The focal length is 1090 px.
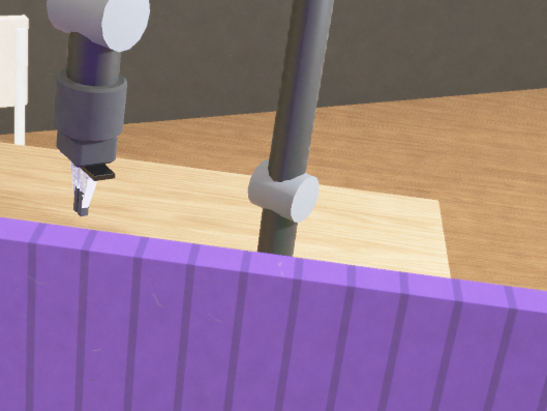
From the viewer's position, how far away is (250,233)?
1727 millimetres

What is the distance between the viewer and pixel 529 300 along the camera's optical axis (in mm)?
499

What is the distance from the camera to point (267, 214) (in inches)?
58.11

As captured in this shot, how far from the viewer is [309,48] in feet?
4.494

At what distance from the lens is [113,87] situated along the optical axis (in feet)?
3.450

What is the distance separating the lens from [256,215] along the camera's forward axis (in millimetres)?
1784

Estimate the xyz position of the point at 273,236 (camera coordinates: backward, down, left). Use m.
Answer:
(-1.482, 0.042, 0.000)

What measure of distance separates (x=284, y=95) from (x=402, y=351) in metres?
0.924

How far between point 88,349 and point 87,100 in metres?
0.560

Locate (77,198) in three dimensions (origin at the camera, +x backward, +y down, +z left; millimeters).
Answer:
(-1126, -8, 203)

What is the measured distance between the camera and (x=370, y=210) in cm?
185.0

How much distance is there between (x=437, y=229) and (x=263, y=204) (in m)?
0.453

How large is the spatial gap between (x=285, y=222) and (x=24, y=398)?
0.954m

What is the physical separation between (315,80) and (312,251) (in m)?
0.382

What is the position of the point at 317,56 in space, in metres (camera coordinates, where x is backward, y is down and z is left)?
(-1.379, -0.187, -0.056)

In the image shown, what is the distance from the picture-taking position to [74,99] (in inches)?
41.11

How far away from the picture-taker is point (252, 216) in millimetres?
1779
